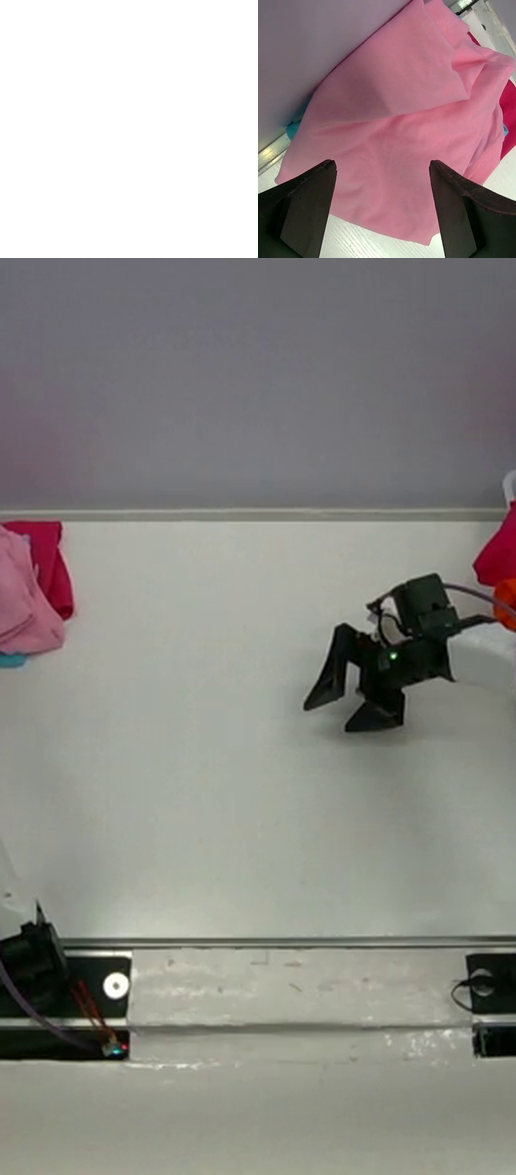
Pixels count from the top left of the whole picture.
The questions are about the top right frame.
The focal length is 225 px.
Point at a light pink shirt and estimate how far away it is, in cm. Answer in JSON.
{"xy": [401, 131], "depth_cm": 23.5}
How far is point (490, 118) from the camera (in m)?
0.268
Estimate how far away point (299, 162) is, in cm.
23.1
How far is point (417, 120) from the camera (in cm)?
23.5
